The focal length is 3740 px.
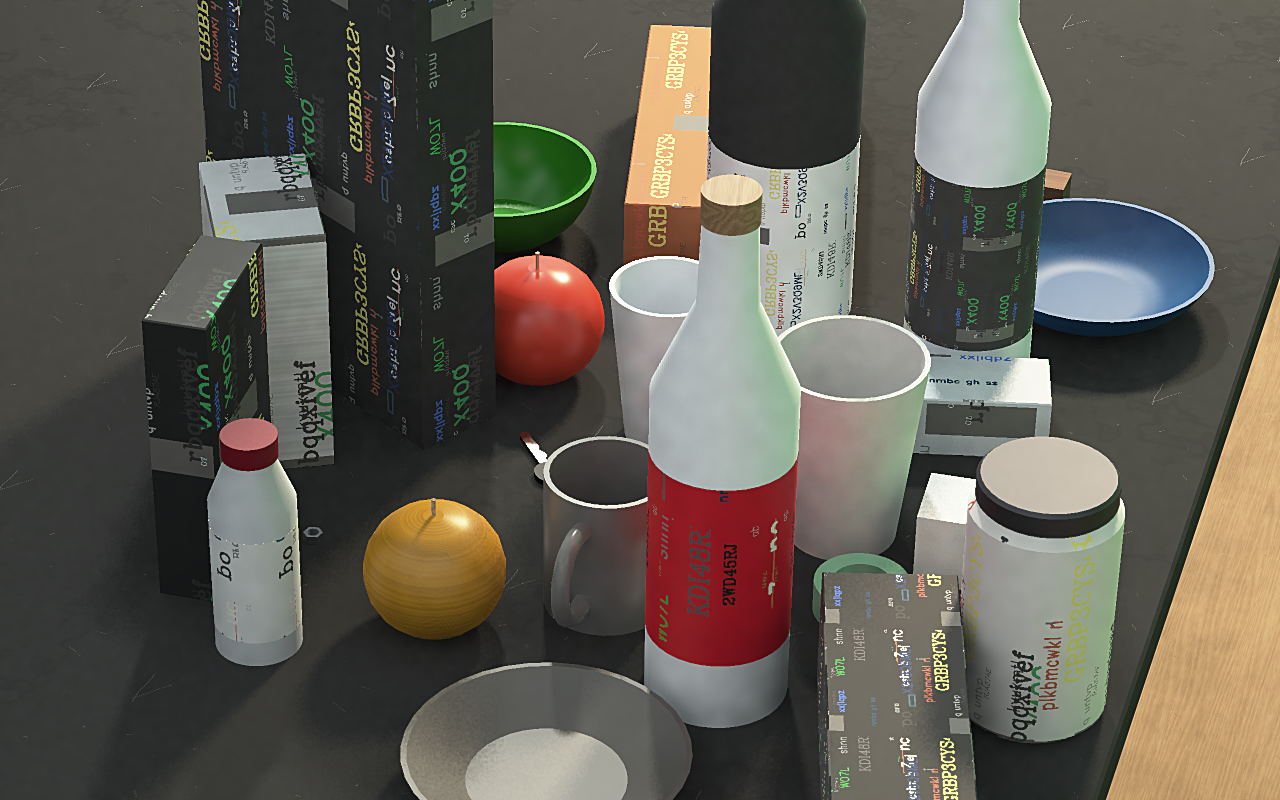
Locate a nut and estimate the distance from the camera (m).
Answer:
[313,535], 2.086 m

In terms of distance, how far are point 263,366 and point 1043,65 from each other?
2.434ft

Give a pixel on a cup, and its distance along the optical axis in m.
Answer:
(854, 429), 2.012 m

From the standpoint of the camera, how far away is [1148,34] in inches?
102.60

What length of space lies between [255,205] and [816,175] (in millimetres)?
319

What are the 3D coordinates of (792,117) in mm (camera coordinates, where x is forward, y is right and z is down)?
(2108, 86, -159)

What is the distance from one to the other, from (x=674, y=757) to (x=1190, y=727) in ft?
4.579

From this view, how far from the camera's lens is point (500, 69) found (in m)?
2.549

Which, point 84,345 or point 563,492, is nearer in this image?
point 563,492

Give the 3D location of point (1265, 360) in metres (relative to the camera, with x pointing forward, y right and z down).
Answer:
(3.706, 0.620, -0.039)

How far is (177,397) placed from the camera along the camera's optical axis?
6.441ft

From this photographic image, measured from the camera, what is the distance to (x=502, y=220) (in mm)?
2295

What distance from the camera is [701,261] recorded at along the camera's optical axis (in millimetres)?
1830

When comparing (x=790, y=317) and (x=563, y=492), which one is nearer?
(x=563, y=492)

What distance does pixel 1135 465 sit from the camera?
2157 millimetres

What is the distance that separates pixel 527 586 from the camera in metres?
2.049

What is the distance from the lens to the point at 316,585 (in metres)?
2.047

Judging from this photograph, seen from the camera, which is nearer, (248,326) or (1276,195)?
(248,326)

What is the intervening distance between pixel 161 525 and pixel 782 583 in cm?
34.5
